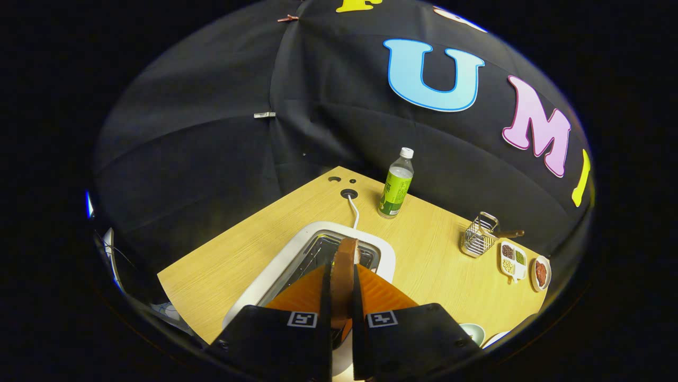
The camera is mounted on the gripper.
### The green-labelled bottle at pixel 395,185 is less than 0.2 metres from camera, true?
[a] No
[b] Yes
[a]

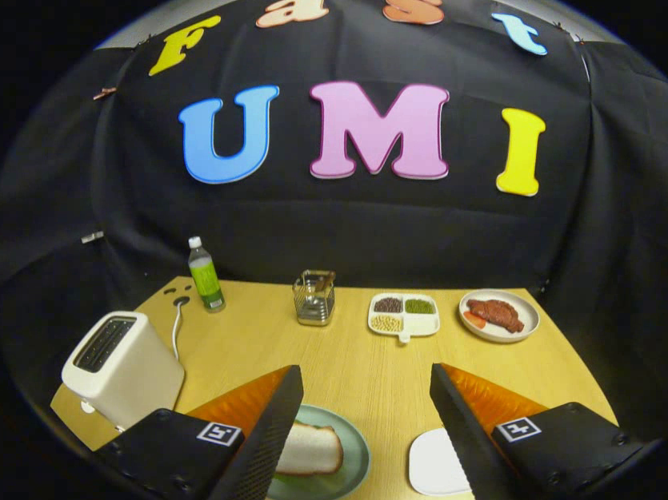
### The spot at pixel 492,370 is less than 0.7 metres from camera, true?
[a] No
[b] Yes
[b]

